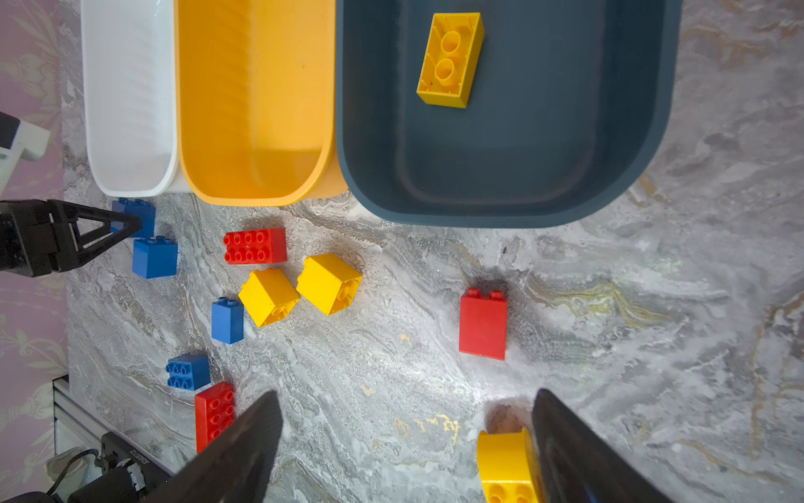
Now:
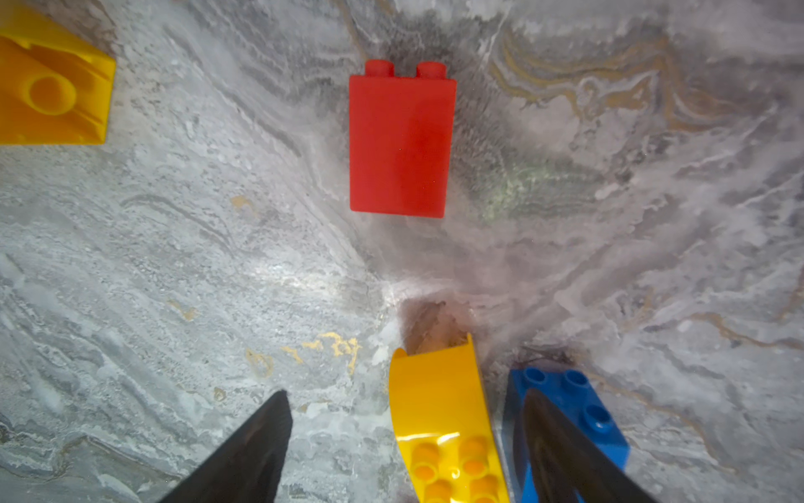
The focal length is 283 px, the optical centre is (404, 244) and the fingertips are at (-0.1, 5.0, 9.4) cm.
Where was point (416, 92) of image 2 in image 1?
[490, 305]
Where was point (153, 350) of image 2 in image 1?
[345, 410]
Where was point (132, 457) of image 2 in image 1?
[317, 480]
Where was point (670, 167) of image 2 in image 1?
[634, 344]
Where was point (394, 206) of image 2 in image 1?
[479, 352]
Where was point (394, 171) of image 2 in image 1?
[479, 336]
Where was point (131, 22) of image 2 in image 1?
[371, 262]
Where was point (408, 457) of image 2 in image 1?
[488, 491]
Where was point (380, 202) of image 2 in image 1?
[472, 349]
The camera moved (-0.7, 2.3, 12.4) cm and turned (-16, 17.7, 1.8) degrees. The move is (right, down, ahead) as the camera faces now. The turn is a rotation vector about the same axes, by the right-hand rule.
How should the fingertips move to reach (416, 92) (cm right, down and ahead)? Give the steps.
Same point in image 1: (490, 305)
Lens distortion: small, but non-square pixels can throw off triangulation
Depth by eye: about 8.2 cm
Right of the camera: about 0.4 cm
Down from the camera: about -4.1 cm
From the fingertips = (right, down, depth) - fingertips = (0.4, -4.1, 8.2) - (-0.1, 5.0, 9.4) = (0.5, -9.1, -1.2) cm
Between the fingers? no
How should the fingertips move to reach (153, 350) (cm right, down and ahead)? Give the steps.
Same point in image 1: (345, 410)
Lens distortion: small
Corrected for the turn = (345, 410) rotated by (16, -17.7, -1.8) degrees = (262, 331)
Disparity in x = 262 - 153 = 109 px
Pixels from centre = 262 - 404 = -142 px
Depth = (focal length * move right - pixels from centre * move ahead) / disparity = (283 * (-0.7) - (-142) * 12.4) / 109 = (-198.1 - (-1760.8)) / 109 = 1562.7 / 109 = 14.3 cm
Right of the camera: about -12.7 cm
Down from the camera: about 5.0 cm
From the fingertips = (right, down, depth) - fingertips = (-12.7, 5.0, 14.3) - (-0.1, 5.0, 9.4) = (-12.6, 0.0, 4.9) cm
Between the fingers? no
